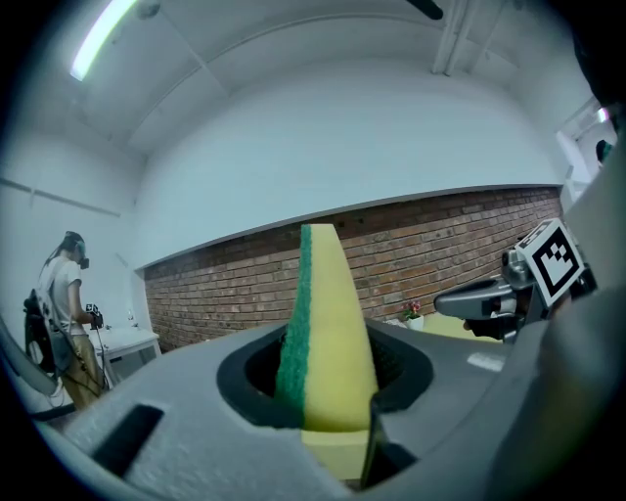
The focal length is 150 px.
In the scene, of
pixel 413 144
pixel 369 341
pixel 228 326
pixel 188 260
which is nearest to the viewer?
pixel 369 341

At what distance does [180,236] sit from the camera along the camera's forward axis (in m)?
0.907

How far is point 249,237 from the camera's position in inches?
37.29

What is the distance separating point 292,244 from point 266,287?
1.061ft

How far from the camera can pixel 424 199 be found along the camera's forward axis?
78.3 cm

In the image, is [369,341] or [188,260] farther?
[188,260]

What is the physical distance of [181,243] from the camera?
898mm

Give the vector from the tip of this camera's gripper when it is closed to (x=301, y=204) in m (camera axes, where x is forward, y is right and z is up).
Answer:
(0.645, -0.088, 0.288)

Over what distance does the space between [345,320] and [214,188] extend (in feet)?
3.901

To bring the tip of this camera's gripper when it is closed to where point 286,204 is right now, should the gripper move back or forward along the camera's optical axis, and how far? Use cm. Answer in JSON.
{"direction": "forward", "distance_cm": 65.9}

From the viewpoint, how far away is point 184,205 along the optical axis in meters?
0.933

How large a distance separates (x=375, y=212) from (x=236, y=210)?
0.838 m

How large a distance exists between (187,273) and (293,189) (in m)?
1.176

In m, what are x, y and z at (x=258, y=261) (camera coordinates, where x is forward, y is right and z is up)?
(0.919, -0.379, -0.085)

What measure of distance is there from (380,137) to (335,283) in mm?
999

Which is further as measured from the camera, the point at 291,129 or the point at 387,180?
the point at 291,129

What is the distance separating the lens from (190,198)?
3.040 ft

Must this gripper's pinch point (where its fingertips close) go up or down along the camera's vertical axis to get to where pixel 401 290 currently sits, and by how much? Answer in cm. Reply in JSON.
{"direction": "down", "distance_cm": 18.4}

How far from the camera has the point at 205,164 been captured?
934 mm

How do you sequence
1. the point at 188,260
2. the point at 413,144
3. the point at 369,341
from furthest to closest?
the point at 188,260
the point at 413,144
the point at 369,341

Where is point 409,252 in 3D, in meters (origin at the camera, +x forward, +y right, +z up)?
(0.775, 0.534, -0.025)

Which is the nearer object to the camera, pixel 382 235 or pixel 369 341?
pixel 369 341

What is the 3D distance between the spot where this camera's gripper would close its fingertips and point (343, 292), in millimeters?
30

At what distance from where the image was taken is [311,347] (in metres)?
0.067

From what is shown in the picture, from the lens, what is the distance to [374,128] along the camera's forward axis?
0.732 m

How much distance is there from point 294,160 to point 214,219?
63.6 centimetres

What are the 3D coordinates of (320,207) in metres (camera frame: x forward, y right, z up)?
(0.735, 0.017, 0.208)
